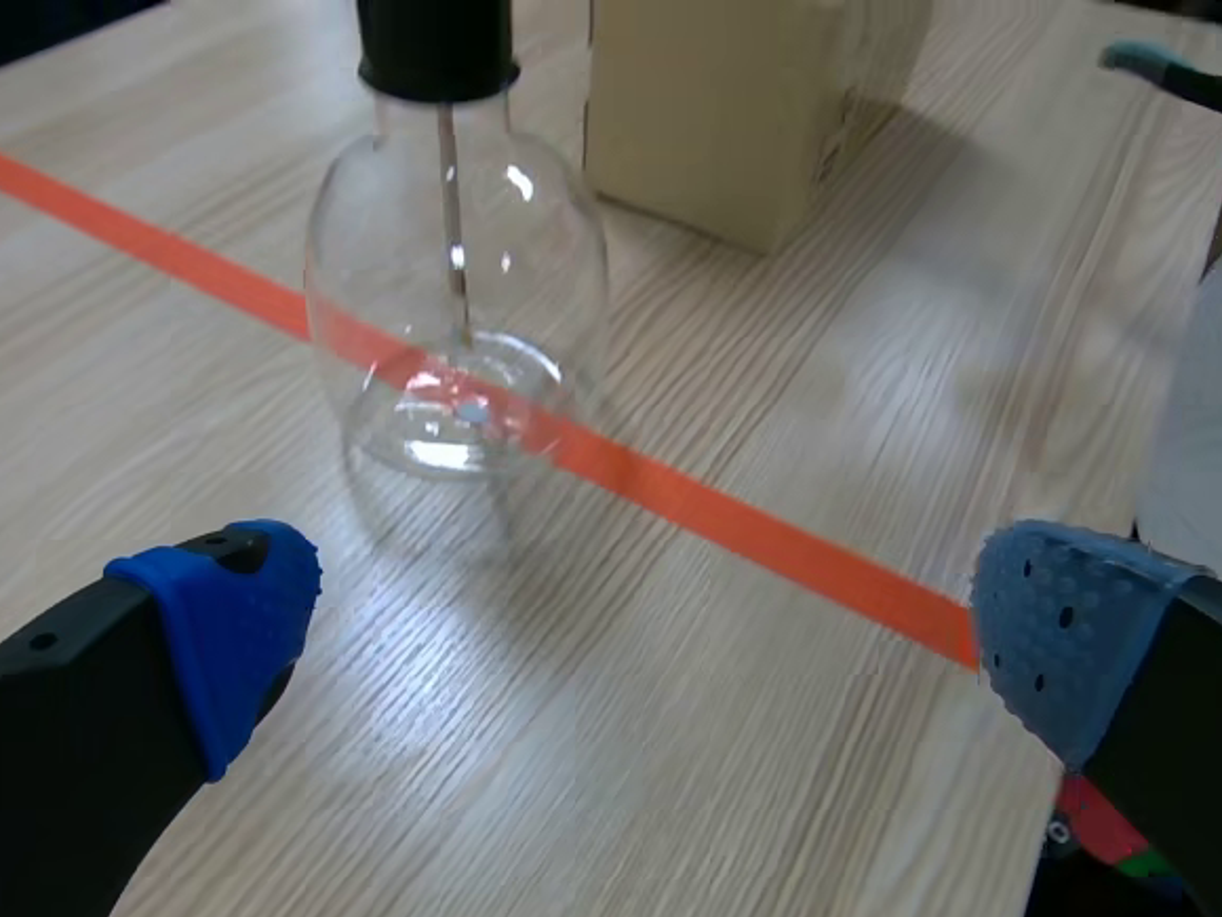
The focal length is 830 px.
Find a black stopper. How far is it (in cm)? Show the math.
Pixel: (428, 51)
Edges: (363, 51), (510, 51)
Span in the image = 510 - 363 = 147 px
Real span ≈ 3.5 cm
Distance from the camera = focal length * real span / span in the image = 830 * 3.5 / 147 = 19.8 cm
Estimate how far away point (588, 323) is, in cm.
25.1
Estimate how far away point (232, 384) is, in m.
0.300
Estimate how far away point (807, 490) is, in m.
0.276
